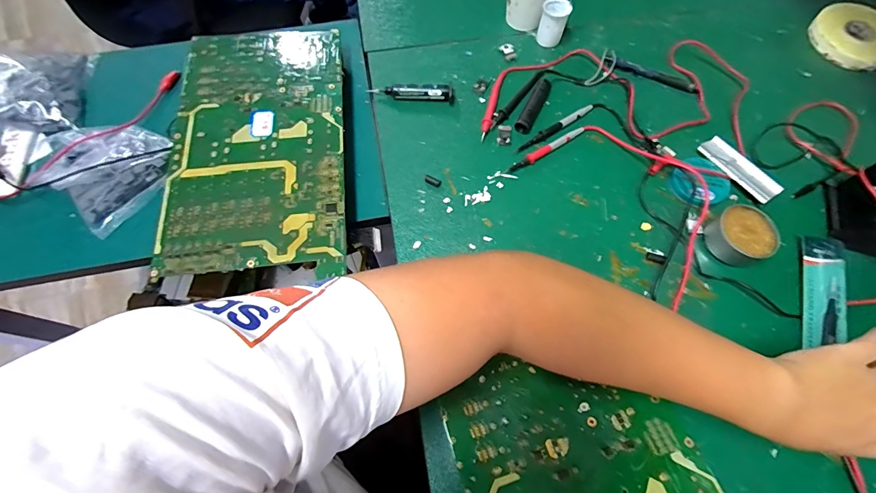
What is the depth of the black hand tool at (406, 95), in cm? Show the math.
Edges: (368, 90), (454, 95)
Physical size across the view ≈ 11.5 cm
Size in the image = √((454 - 368)² + (95 - 90)²) = 86 px
Focal length ≈ 390 px
Depth = focal length · physical size / size in the image = 390 · 11.5 / 86 = 52.2 cm
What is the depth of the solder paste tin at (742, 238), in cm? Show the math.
Edges: (704, 235), (779, 235)
Physical size across the view ≈ 8.3 cm
Size in the image = 779 - 704 = 75 px
Depth = focal length · physical size / size in the image = 390 · 8.3 / 75 = 43.2 cm
